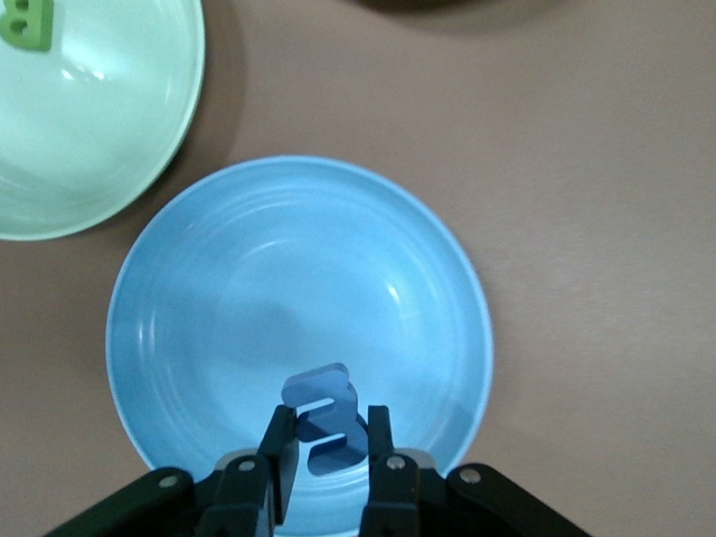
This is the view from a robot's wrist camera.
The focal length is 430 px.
Operator: Tell me the distance between the camera and point (295,432). (Unit: cm) Leave out the unit.
Robot: 14.7
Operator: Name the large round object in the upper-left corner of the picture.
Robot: It is a pale green plate or shallow dish.
Operator: Give me the range from the camera to the blue letter near (321,416). (Unit: cm) Leave out the unit.
Robot: 14.4
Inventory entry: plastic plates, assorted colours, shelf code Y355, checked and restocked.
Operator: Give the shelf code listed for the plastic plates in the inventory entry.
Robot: The shelf code listed is Y355.
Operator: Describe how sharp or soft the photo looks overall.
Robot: The photo looks slightly soft and a bit grainy, though the main shapes are still clear.
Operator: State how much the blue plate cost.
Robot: I can't tell what the blue plate cost from the photo.
Operator: how far away is point (172,515) from point (295,432)
(Unit: cm) Leave out the unit.
Robot: 5.0
